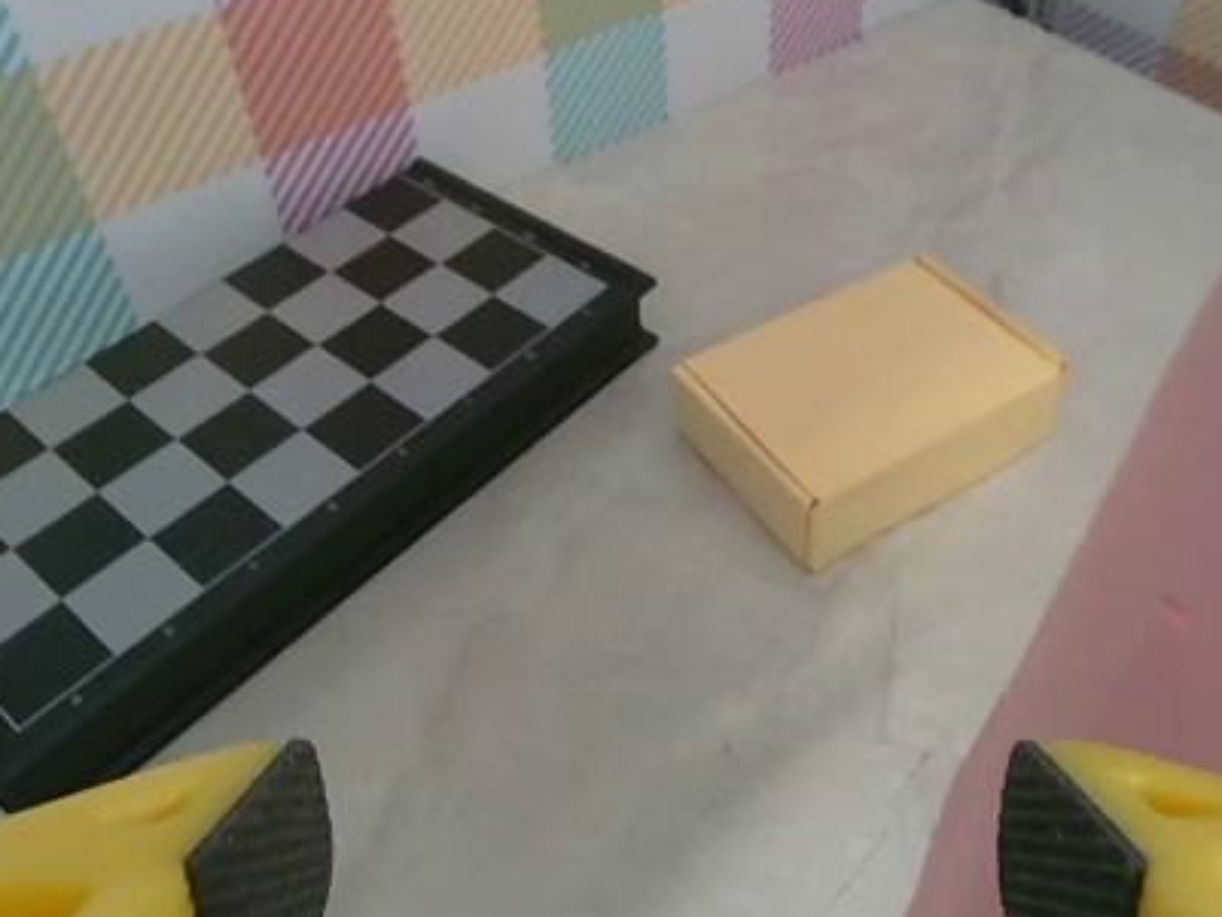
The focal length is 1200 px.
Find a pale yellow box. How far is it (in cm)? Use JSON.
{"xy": [888, 394], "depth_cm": 53.5}
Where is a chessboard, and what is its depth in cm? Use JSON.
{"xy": [89, 565], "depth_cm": 48.1}
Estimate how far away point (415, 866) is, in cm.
42.8
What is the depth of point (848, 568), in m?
0.519
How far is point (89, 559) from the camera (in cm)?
48.3
